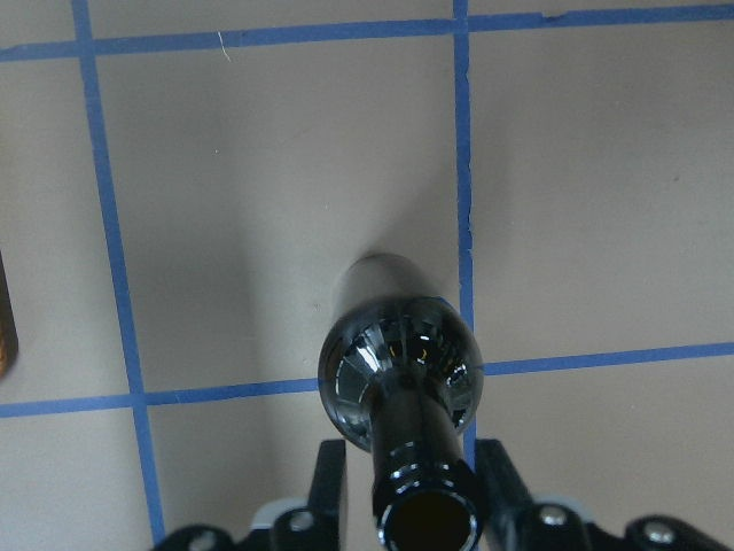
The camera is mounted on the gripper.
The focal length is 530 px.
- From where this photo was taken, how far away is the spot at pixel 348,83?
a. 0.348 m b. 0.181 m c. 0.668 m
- a. 0.348 m
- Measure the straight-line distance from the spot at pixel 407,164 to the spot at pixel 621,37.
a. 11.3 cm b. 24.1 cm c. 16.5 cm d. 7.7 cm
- c. 16.5 cm
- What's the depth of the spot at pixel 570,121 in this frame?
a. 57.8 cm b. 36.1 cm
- b. 36.1 cm
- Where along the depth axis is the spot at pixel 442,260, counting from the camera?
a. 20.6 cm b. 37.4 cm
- b. 37.4 cm
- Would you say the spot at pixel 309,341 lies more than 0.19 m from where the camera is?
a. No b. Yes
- b. Yes
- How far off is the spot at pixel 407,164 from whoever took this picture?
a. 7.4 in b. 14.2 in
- b. 14.2 in
